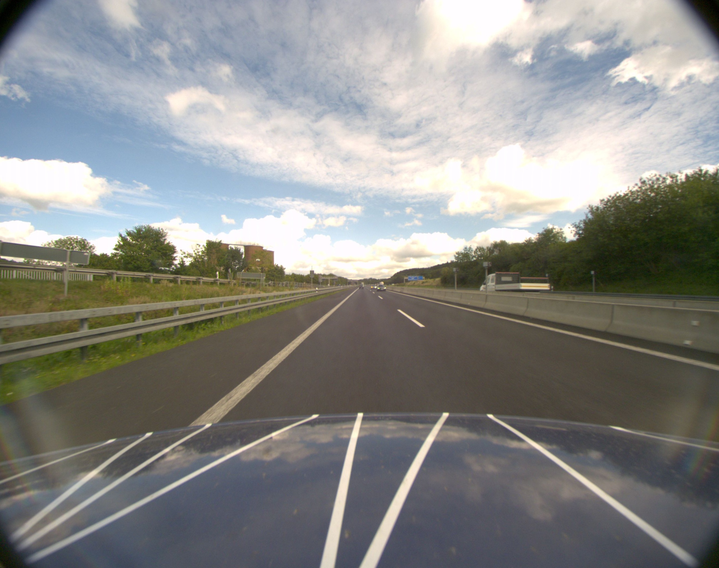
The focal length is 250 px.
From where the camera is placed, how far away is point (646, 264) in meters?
24.8

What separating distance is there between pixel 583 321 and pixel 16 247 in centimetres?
1938

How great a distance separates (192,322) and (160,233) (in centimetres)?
3359

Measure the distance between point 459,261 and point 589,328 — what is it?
64.3 meters

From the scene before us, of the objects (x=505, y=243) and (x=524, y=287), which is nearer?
(x=524, y=287)

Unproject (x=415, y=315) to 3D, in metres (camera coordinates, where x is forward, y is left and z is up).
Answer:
(12.60, -2.73, -1.45)

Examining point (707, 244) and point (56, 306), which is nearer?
point (56, 306)

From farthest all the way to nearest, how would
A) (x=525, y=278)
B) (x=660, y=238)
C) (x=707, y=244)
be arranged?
(x=660, y=238) → (x=707, y=244) → (x=525, y=278)

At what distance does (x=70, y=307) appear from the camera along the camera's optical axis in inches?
367

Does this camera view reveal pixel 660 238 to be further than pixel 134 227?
No

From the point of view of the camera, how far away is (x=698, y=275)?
20861mm

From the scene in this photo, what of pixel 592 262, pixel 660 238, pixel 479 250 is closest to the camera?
pixel 660 238

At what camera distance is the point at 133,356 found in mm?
6336

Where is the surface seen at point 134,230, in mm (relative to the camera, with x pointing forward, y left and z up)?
(33092, 29709, 7324)

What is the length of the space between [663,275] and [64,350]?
127ft

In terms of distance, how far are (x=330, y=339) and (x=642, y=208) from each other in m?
33.0

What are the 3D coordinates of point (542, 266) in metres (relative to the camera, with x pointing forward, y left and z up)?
(36.68, -26.46, 2.90)

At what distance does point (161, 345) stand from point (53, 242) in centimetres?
6976

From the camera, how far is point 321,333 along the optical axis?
28.7ft

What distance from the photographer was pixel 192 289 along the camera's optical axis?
638 inches

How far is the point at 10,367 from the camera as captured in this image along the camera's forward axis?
13.1 feet

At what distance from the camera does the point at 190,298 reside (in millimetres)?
14227

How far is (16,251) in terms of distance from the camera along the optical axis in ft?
29.7
